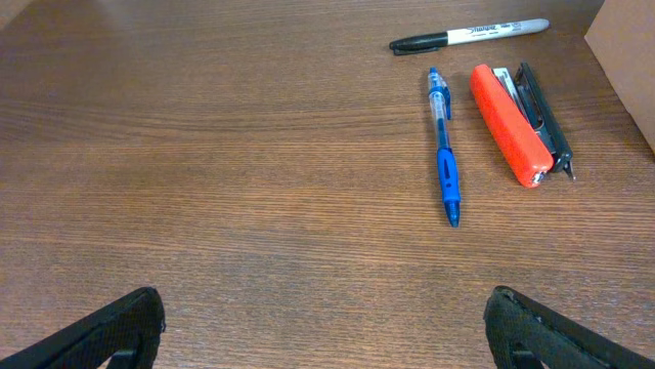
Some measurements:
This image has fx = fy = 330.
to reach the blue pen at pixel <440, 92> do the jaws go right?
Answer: yes
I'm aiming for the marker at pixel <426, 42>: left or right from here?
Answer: right
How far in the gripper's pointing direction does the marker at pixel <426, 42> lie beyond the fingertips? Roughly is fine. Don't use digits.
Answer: ten inches
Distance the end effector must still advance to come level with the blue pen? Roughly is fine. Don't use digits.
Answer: eight inches
